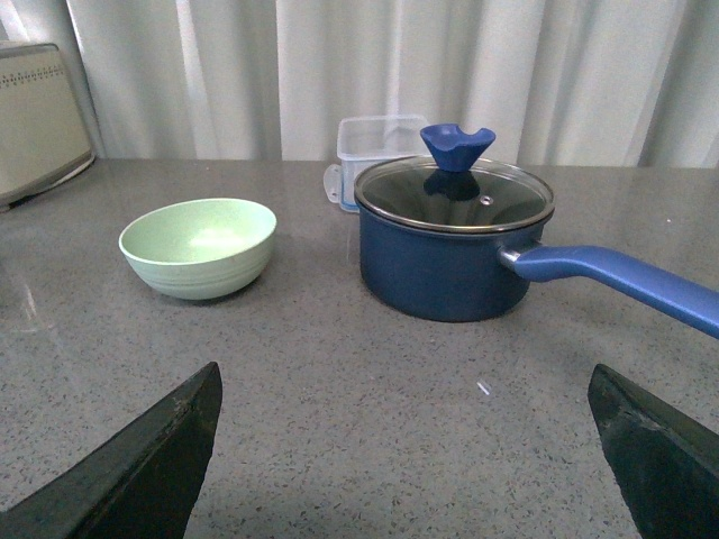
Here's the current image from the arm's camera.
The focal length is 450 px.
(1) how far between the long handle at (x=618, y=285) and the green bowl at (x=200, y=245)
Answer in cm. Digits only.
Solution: 36.6
